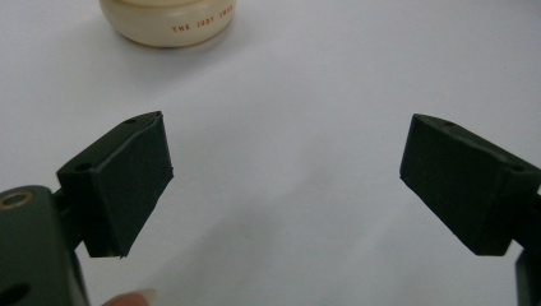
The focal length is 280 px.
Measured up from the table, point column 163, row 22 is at 25mm.
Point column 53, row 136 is 0mm above the table.
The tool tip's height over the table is 51mm.
